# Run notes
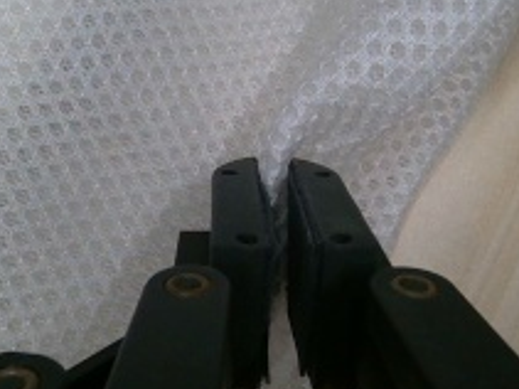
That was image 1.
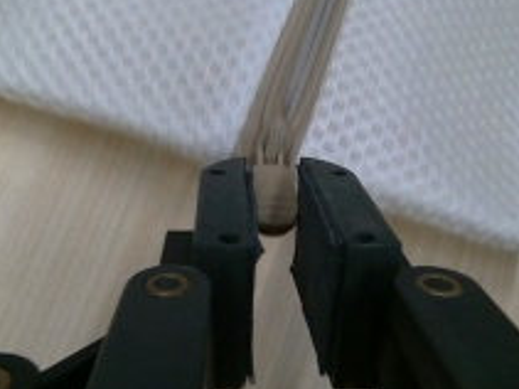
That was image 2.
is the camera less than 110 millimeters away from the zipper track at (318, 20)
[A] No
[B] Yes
[A]
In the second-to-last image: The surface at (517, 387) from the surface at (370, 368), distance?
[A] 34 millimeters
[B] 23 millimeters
[B]
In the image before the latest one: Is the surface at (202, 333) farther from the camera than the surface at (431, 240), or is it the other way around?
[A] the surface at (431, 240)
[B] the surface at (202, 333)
[A]
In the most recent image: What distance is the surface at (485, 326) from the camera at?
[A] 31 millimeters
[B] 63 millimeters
[B]
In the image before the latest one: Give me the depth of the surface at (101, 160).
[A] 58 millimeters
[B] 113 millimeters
[B]
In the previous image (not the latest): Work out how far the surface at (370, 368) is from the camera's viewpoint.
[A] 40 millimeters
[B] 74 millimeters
[B]
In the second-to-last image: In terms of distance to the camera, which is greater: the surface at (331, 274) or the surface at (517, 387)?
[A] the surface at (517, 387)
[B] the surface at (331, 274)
[B]
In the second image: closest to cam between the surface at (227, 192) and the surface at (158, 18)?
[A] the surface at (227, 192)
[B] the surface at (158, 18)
[A]
